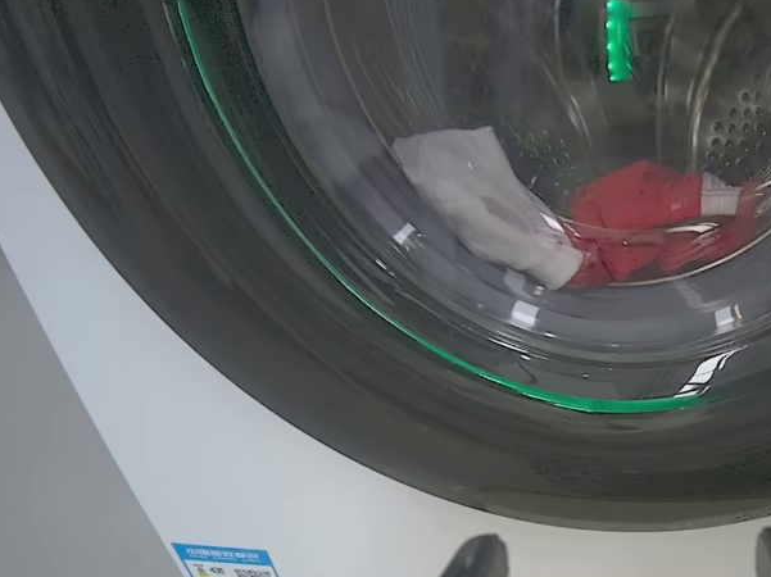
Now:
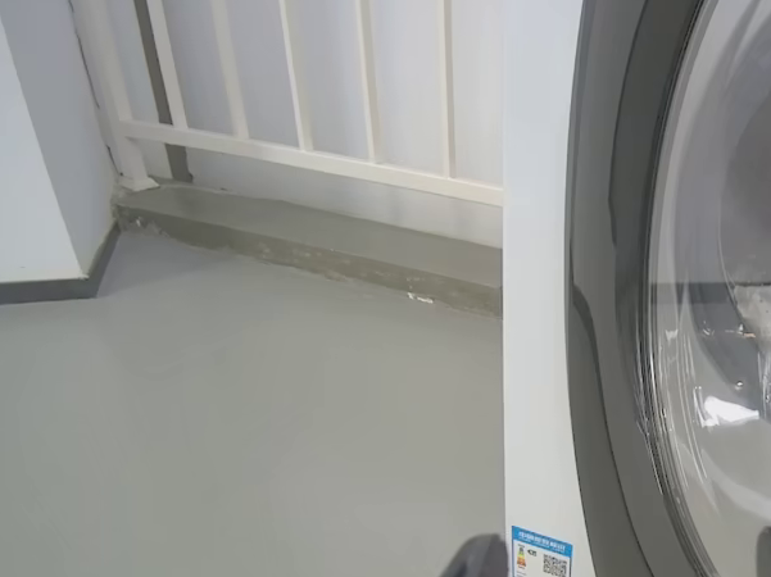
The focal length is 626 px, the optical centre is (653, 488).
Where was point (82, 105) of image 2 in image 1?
out of view
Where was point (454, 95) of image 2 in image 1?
out of view
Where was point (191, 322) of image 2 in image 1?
out of view
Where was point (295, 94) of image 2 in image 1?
out of view
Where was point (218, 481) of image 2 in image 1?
out of view
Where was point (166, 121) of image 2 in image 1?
out of view
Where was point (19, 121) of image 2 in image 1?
out of view
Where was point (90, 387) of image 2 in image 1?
out of view
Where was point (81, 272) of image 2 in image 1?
out of view
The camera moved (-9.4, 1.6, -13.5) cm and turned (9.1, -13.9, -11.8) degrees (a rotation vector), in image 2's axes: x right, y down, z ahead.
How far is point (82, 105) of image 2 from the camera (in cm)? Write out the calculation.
Same point in image 1: out of view, so can't triangulate
Depth ≈ 122.8 cm
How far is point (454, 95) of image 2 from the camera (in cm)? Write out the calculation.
Same point in image 1: out of view, so can't triangulate
Depth ≈ 120.0 cm
